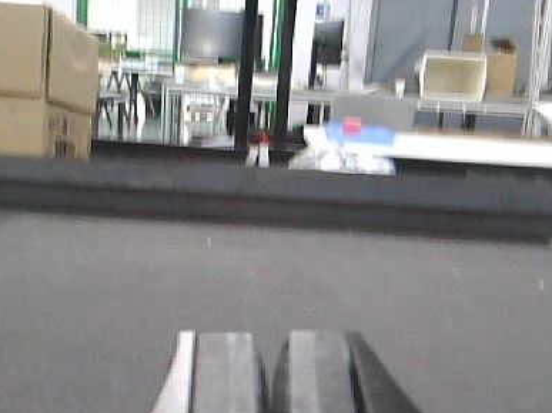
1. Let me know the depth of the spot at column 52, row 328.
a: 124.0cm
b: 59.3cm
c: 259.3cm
b: 59.3cm
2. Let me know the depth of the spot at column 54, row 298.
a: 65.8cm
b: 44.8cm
a: 65.8cm
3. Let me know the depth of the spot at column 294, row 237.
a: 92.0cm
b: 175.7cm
a: 92.0cm
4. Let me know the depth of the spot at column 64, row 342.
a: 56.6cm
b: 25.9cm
a: 56.6cm
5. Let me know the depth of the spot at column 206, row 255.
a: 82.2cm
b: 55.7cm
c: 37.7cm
a: 82.2cm
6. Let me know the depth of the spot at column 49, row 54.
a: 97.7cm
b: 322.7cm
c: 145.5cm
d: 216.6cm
a: 97.7cm
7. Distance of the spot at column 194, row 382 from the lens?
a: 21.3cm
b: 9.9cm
b: 9.9cm
